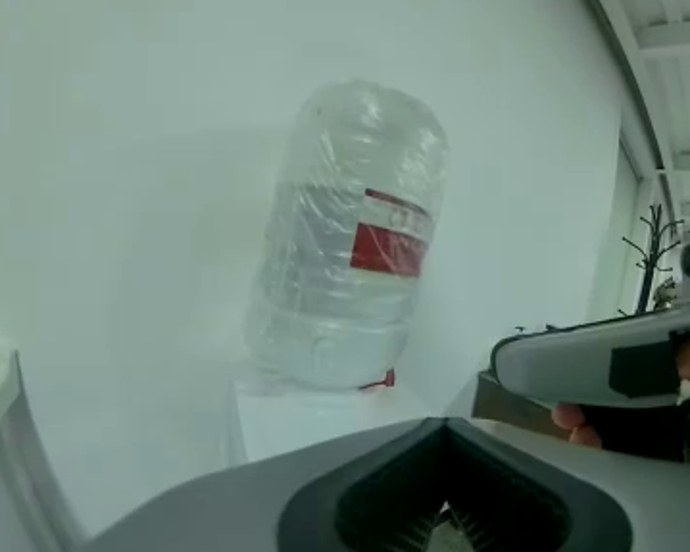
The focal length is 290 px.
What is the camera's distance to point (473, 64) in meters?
0.670

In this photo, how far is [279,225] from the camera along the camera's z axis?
0.395 m

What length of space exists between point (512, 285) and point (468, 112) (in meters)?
0.591

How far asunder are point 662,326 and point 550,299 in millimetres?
1241

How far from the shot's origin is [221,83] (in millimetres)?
466

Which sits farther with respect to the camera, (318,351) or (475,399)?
(475,399)

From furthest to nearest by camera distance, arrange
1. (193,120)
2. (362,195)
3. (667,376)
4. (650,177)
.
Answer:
(650,177), (193,120), (362,195), (667,376)

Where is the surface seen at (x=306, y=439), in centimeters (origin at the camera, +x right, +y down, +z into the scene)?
(-5.7, 20.3, 34.8)

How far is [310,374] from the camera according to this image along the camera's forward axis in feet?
1.305

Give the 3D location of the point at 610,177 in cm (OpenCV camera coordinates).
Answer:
(148.4, -61.4, 117.2)

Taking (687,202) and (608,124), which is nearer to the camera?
(608,124)

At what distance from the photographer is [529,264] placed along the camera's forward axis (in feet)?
3.010

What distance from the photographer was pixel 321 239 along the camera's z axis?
0.360 m

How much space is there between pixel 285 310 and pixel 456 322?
0.580m

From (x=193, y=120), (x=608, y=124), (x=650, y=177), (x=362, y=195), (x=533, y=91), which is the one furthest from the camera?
(x=650, y=177)

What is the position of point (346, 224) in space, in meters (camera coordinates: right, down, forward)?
(0.001, -0.062, 0.354)

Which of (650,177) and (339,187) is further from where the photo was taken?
(650,177)

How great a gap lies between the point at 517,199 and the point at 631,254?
2258mm

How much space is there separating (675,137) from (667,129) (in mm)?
169

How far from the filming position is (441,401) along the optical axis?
81.7 centimetres

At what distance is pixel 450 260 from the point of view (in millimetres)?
747

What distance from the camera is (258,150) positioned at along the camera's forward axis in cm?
51.4

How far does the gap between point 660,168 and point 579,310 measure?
7.857 ft
